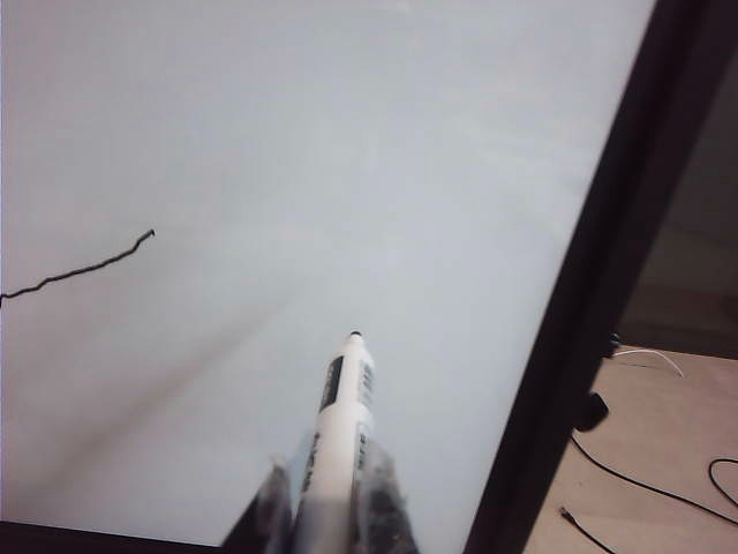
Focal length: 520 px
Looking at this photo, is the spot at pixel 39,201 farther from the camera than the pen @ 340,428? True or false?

true

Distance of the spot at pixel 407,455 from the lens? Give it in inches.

approx. 14 in

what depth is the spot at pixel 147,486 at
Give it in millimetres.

approx. 360 mm

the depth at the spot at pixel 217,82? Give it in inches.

approx. 10 in

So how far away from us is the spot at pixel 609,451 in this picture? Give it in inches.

approx. 62 in

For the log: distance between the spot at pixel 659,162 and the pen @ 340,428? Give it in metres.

approx. 0.21 m

